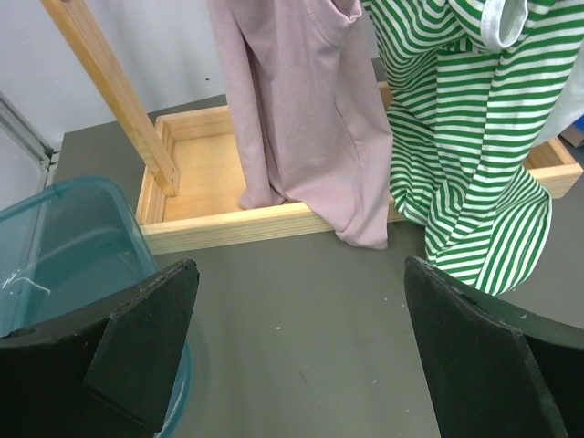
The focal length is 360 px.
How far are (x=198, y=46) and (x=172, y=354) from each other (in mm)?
610

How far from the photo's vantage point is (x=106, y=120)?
26.57 inches

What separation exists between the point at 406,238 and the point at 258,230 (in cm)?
19.2

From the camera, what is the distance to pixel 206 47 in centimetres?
61.4

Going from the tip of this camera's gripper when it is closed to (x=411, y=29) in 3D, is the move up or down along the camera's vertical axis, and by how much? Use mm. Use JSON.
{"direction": "up", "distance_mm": 166}

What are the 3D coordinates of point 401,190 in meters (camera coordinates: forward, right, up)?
(0.426, 0.126, 0.035)

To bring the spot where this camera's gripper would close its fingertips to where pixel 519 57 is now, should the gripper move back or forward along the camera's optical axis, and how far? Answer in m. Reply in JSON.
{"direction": "forward", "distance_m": 0.101}

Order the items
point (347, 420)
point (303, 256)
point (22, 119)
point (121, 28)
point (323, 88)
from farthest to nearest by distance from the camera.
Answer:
point (22, 119), point (121, 28), point (303, 256), point (347, 420), point (323, 88)

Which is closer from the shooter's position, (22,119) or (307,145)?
(307,145)

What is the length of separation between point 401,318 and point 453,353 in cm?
32.2

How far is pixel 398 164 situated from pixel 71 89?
57.6cm

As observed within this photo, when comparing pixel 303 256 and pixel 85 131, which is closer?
pixel 303 256

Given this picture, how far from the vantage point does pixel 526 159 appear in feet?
1.660

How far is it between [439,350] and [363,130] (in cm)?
30.0

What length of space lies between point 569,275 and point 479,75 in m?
0.282

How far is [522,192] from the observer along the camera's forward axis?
39.5cm

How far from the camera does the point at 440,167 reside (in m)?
0.379

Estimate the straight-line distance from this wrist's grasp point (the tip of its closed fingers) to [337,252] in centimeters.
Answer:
31.7

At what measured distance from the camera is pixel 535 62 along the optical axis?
24.7 centimetres

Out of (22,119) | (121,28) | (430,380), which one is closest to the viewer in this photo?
(430,380)

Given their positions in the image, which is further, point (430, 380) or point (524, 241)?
point (524, 241)

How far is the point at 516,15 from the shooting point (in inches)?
9.18

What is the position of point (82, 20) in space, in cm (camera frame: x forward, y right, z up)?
(33.8, -20.5, 19.1)

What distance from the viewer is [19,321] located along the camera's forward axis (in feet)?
1.479

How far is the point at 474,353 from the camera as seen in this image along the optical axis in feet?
0.289

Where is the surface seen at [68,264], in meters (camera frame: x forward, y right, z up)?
(0.495, -0.320, -0.062)

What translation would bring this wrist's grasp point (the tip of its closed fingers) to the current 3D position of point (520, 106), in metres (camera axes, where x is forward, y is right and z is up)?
(0.116, 0.168, 0.105)
